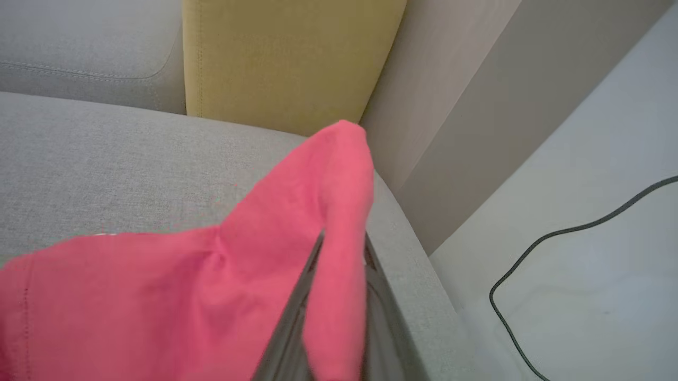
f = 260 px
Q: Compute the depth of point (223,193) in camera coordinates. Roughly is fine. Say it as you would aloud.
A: ten inches
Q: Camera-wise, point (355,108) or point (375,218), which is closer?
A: point (375,218)
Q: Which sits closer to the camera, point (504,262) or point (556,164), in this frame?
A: point (556,164)
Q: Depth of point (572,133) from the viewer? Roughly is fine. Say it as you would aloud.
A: sixteen inches
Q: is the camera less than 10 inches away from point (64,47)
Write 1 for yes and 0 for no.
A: 0
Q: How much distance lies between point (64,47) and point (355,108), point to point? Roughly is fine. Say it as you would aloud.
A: eighteen inches
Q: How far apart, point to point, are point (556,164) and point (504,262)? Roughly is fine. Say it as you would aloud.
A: eight inches
